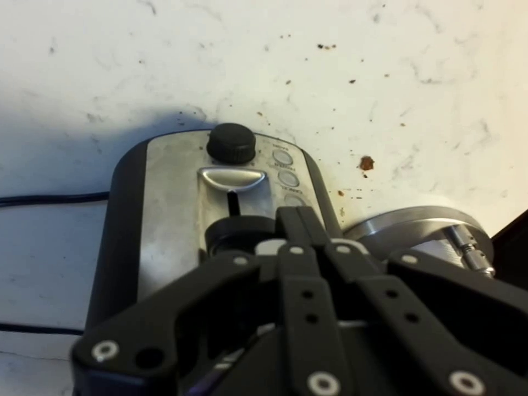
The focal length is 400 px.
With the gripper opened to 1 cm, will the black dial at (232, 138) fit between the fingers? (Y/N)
N
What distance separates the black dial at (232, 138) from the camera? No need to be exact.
22 cm.
